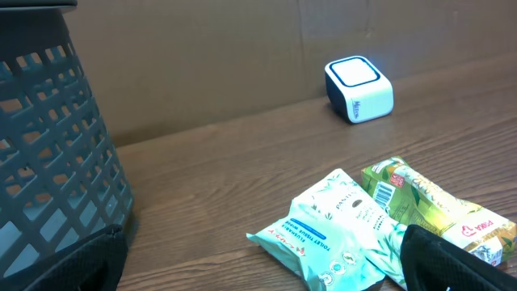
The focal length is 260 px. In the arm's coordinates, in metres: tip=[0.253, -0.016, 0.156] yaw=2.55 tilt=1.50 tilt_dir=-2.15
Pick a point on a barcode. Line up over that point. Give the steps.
Barcode: at (384, 190)
Spot straight below the gripper: below the image
Offset right in the image ≈ 0.115 m
Offset up in the image ≈ 0.158 m
Image right, in the arm's axes = (cos(yaw), sin(yaw)) = (cos(2.55), sin(2.55)) = (-0.830, 0.558)
Image up, in the arm's axes = (-sin(yaw), cos(yaw)) = (-0.558, -0.830)
Move = offset right × image right + offset up × image up = 0.115 × (-0.830, 0.558) + 0.158 × (-0.558, -0.830) = (-0.184, -0.067) m
Target = tip + move = (0.253, -0.016) + (-0.184, -0.067) = (0.069, -0.083) m
Length of the move = √((-0.184)² + (-0.067)²) = 0.196 m
Lined up already (within 0.02 m)? 0.196 ≥ 0.02, so no
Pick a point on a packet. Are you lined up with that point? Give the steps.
Packet: at (417, 203)
Spot straight below the gripper: below the image
Offset right in the image ≈ 0.130 m
Offset up in the image ≈ 0.122 m
Image right, in the arm's axes = (cos(yaw), sin(yaw)) = (cos(2.55), sin(2.55)) = (-0.830, 0.558)
Image up, in the arm's axes = (-sin(yaw), cos(yaw)) = (-0.558, -0.830)
Move = offset right × image right + offset up × image up = 0.130 × (-0.830, 0.558) + 0.122 × (-0.558, -0.830) = (-0.176, -0.029) m
Target = tip + move = (0.253, -0.016) + (-0.176, -0.029) = (0.077, -0.045) m
Length of the move = √((-0.176)² + (-0.029)²) = 0.178 m
Lined up (within 0.02 m)? 0.178 ≥ 0.02, so no
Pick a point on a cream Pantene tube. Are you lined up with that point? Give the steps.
Cream Pantene tube: at (336, 196)
Spot straight below the gripper: below the image
Offset right in the image ≈ 0.062 m
Offset up in the image ≈ 0.160 m
Image right, in the arm's axes = (cos(yaw), sin(yaw)) = (cos(2.55), sin(2.55)) = (-0.830, 0.558)
Image up, in the arm's axes = (-sin(yaw), cos(yaw)) = (-0.558, -0.830)
Move = offset right × image right + offset up × image up = 0.062 × (-0.830, 0.558) + 0.160 × (-0.558, -0.830) = (-0.141, -0.098) m
Target = tip + move = (0.253, -0.016) + (-0.141, -0.098) = (0.112, -0.114) m
Length of the move = √((-0.141)² + (-0.098)²) = 0.172 m
Lined up (within 0.02 m)? 0.172 ≥ 0.02, so no
